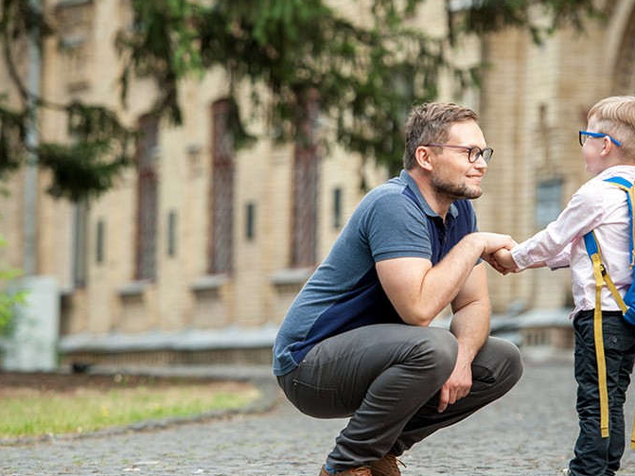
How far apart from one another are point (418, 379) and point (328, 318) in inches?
25.6

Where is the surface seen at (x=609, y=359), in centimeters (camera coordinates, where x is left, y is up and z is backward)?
(-107, -44, -1011)

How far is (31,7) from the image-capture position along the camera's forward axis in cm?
3095

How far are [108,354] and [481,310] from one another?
45.1 meters

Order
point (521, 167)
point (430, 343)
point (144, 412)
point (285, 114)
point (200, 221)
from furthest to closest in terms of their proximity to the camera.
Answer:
point (200, 221)
point (521, 167)
point (285, 114)
point (144, 412)
point (430, 343)

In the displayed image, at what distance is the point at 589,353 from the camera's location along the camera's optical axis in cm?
1010

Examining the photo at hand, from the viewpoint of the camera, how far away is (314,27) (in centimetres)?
2600

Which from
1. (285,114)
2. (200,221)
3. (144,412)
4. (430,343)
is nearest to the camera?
(430,343)

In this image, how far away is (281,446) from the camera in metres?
15.5

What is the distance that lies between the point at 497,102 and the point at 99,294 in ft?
62.7

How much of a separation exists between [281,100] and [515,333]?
10679 mm

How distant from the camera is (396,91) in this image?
1126 inches

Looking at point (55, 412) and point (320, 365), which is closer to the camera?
point (320, 365)

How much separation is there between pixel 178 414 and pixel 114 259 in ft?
123

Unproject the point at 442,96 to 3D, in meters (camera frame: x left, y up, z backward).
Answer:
(-1.84, 2.09, -40.55)

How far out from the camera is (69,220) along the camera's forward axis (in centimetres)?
5902

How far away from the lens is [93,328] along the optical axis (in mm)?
57415

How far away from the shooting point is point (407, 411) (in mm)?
10187

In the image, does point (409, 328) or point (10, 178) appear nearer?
point (409, 328)

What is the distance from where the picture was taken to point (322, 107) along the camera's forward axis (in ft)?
93.3

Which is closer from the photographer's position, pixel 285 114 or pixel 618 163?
pixel 618 163

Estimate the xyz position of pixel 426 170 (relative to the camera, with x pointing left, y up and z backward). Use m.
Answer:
(-0.41, 0.25, -10.40)

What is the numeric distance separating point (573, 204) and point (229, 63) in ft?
58.1
